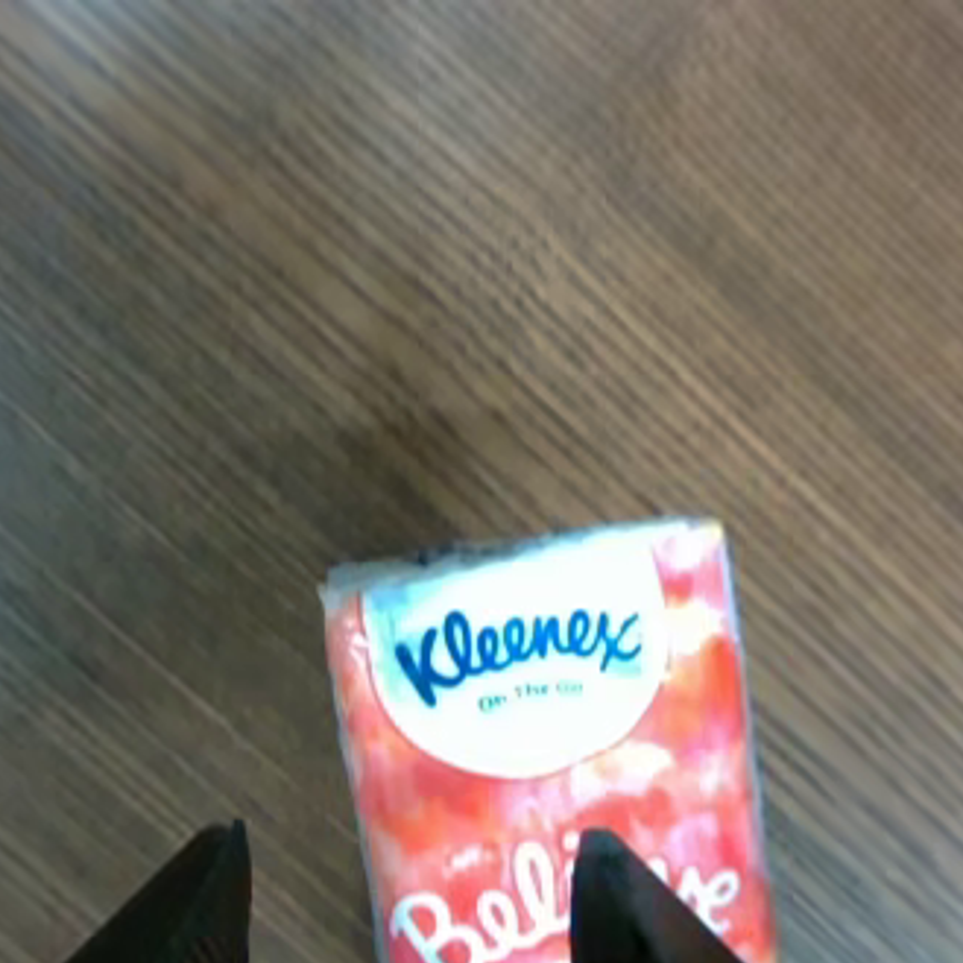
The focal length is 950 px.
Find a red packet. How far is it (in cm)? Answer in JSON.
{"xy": [540, 657], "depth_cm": 11.1}
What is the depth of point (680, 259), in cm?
14.2
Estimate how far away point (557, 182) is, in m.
0.141
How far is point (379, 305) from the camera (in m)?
0.141
